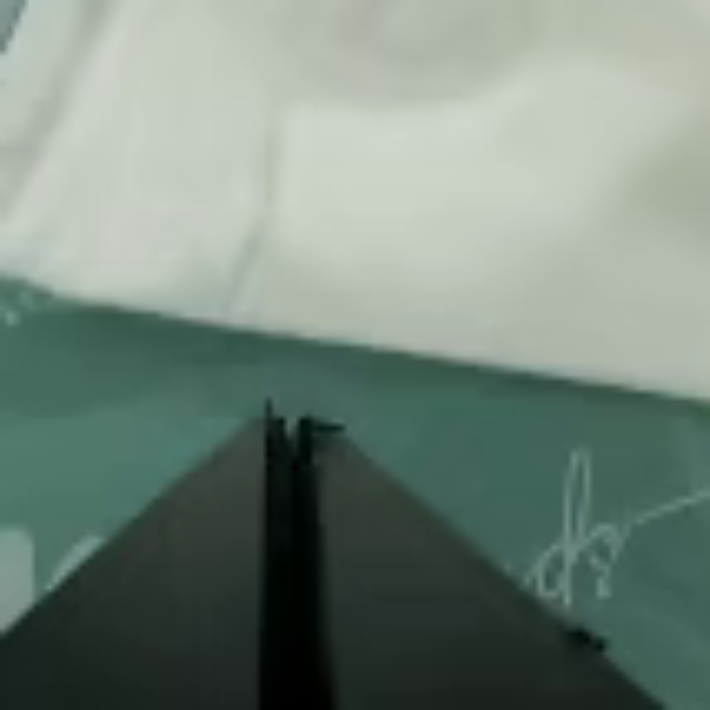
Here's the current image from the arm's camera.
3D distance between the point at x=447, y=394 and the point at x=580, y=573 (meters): 0.067
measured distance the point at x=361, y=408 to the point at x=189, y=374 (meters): 0.051
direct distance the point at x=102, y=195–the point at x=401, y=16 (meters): 0.099
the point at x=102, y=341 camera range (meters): 0.427
